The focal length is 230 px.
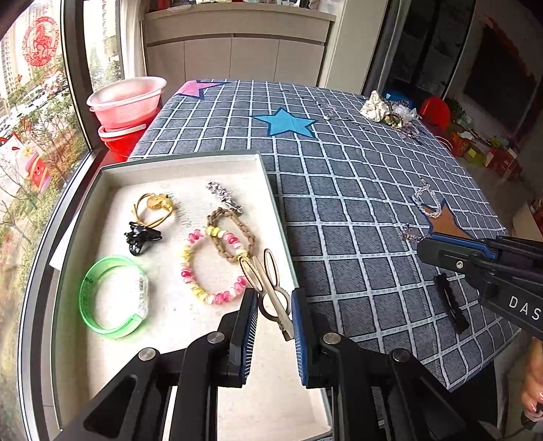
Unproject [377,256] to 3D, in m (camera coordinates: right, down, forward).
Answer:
(0.118, 0.038, 0.228)

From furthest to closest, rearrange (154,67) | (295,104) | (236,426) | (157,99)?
(154,67), (157,99), (295,104), (236,426)

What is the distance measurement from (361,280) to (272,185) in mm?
153

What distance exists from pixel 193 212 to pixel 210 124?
21.4 cm

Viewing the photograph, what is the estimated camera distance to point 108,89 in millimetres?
784

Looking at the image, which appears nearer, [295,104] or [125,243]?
[125,243]

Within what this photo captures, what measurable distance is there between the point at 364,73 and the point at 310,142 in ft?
4.17

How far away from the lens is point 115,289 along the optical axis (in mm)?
165

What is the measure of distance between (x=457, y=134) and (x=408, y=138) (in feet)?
6.91

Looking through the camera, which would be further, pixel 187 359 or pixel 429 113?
pixel 429 113

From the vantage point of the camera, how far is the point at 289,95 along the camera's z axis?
50.5 cm

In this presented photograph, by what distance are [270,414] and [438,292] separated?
223mm

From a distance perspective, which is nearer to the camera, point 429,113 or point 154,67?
point 154,67

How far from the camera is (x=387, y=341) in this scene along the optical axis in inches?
6.59

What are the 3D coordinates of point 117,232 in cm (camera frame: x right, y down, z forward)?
(-16.8, 0.9, 20.5)

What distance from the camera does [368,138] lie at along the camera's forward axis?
410 millimetres

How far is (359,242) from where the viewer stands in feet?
0.78

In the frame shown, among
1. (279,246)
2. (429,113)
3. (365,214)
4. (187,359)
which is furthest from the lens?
(429,113)

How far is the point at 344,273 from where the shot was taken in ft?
0.69

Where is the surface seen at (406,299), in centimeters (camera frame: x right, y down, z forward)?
(14.3, 8.1, 19.7)

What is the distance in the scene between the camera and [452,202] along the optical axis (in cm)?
32.4

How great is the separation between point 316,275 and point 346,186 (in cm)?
14.7

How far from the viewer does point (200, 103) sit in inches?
16.91
